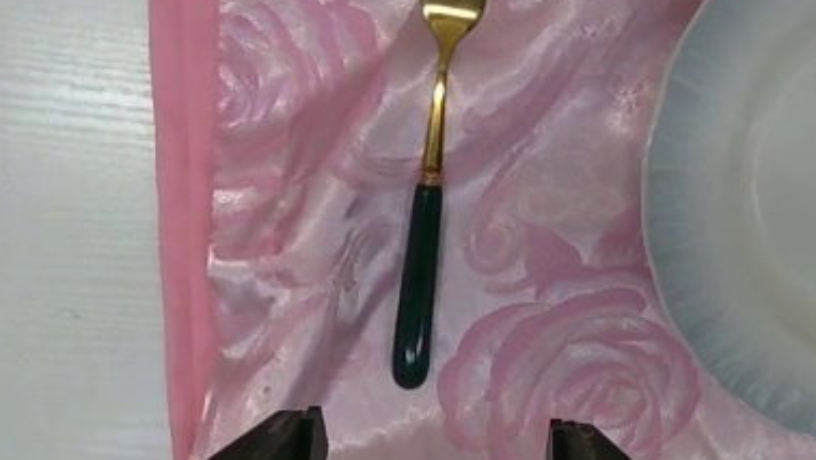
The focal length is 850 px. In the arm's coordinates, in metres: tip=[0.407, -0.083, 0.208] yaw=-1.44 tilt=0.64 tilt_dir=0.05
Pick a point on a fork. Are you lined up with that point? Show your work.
Fork: pixel (432, 139)
Going straight down, the gripper lands at: (424, 269)
Gap right in the picture: about 0.003 m
Gap up in the picture: about 0.048 m
Picture right, in the arm's axes = (cos(yaw), sin(yaw)) = (cos(-1.44), sin(-1.44)) = (0.130, -0.991)
Picture up, in the arm's axes = (-sin(yaw), cos(yaw)) = (0.991, 0.130)
Move = gap right * picture right + gap up * picture up = 0.003 * (0.130, -0.991) + 0.048 * (0.991, 0.130) = (0.048, 0.003) m
Goal = tip + move = (0.407, -0.083) + (0.048, 0.003) = (0.455, -0.080) m
Length of the move = sqrt(0.048^2 + 0.003^2) = 0.048 m
Lined up (within 0.02 m)? 0.048 >= 0.02, so no
